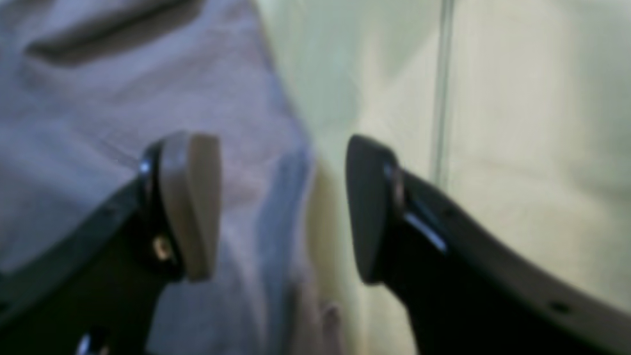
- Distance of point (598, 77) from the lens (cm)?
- 25.8 cm.
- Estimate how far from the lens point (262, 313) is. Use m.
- Roughly 0.154 m from the viewpoint.
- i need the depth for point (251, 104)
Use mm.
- Depth: 219 mm.
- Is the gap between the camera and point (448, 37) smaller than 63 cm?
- yep
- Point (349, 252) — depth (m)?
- It's roughly 0.197 m from the lens.
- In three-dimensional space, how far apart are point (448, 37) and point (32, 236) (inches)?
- About 11.4 in, straight-line.
